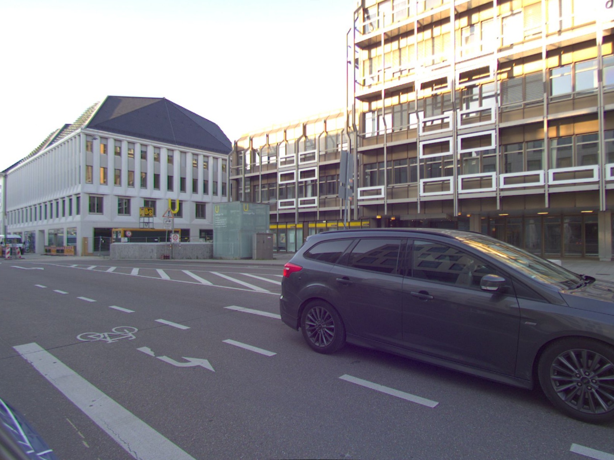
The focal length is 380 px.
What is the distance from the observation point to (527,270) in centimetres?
329

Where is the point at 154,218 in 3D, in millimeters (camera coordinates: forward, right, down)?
(46852, -18438, -1355)

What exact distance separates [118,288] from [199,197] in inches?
1633

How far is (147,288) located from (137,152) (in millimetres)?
39514

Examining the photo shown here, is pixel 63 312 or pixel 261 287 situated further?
pixel 261 287

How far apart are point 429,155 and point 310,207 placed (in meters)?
12.7

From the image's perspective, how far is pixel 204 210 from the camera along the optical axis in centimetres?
5195

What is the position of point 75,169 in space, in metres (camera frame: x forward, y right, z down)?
(42.96, -25.51, -6.53)

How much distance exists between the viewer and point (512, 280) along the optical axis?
325 centimetres

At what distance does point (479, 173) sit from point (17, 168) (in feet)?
221

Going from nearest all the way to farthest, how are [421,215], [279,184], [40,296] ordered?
[40,296] < [421,215] < [279,184]

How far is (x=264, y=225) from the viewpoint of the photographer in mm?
28977

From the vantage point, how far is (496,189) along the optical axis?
22.6 meters

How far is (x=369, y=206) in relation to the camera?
29.1 m

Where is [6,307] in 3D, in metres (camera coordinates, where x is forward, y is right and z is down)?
(8.23, -6.31, 1.58)

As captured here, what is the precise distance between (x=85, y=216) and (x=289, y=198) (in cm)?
2202

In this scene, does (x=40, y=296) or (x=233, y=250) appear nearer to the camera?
(x=40, y=296)

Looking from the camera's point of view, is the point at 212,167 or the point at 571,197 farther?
the point at 212,167

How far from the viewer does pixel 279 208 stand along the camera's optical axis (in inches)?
1466

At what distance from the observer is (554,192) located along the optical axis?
70.5ft

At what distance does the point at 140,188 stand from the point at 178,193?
472cm

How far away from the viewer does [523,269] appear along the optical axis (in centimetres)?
327

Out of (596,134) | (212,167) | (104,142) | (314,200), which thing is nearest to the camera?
(596,134)
